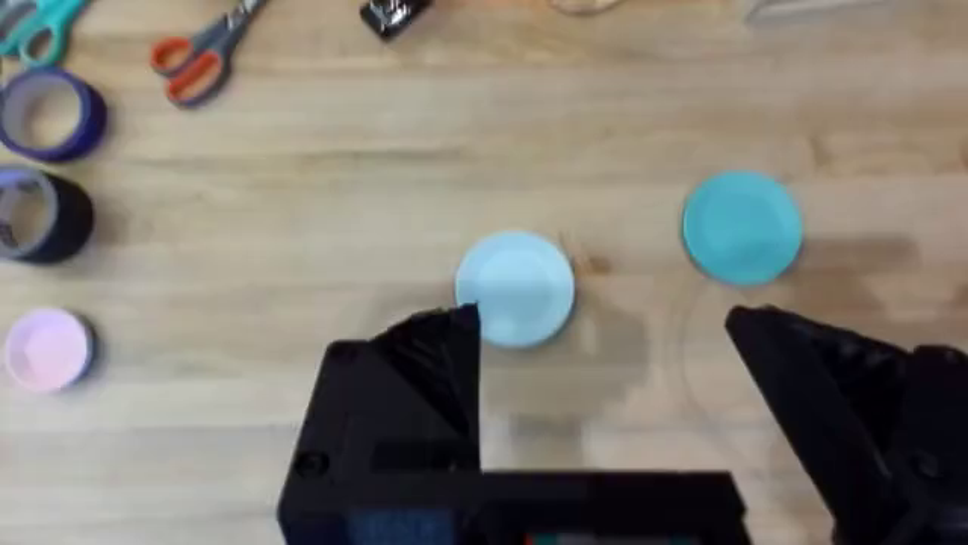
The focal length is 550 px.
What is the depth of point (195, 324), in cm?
54.6
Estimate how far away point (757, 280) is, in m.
0.533
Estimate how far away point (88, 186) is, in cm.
56.3
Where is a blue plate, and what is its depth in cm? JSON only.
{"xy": [516, 277], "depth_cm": 54.1}
